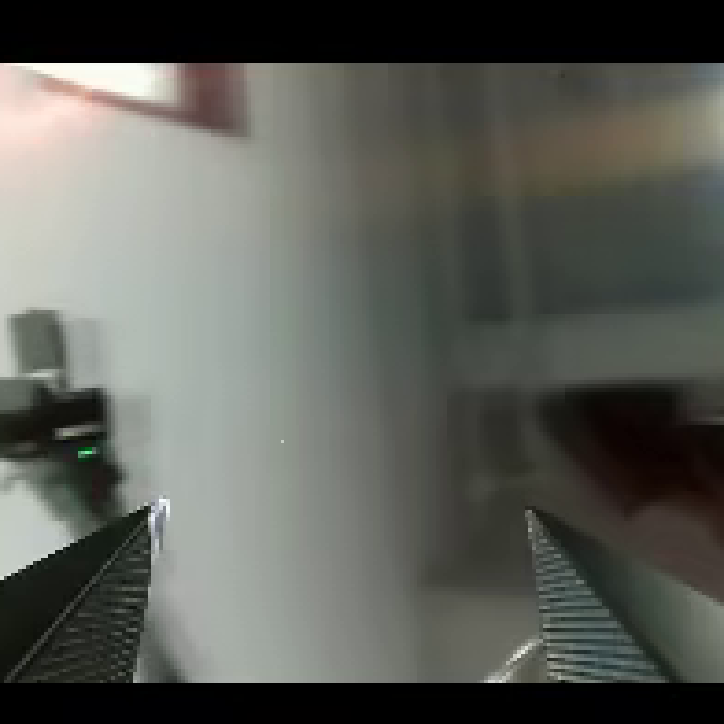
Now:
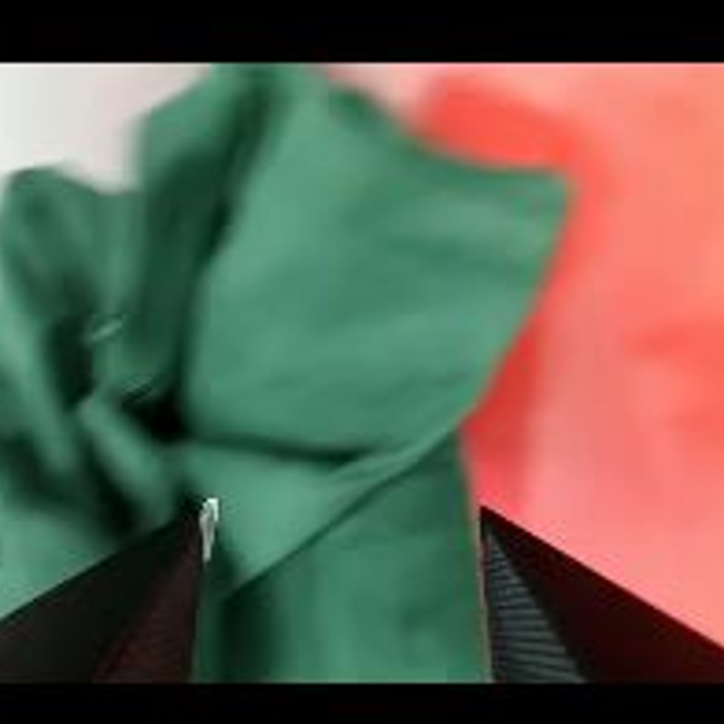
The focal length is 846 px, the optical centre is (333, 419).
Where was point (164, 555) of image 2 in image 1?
on the gripper
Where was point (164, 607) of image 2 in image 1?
on the gripper
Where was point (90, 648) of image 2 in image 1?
on the gripper
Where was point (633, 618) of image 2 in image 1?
on the gripper
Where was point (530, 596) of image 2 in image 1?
on the gripper
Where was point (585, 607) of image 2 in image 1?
on the gripper
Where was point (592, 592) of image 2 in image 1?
on the gripper
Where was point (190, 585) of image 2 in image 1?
on the gripper
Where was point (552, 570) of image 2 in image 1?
on the gripper
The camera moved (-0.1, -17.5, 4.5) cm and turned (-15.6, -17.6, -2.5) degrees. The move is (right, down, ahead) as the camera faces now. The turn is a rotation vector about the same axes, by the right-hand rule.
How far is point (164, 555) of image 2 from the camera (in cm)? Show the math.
In image 1: it moves with the camera, so can't triangulate
Estimated depth: about 16.9 cm
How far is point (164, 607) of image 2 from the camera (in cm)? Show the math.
In image 1: it moves with the camera, so can't triangulate
Estimated depth: about 16.6 cm
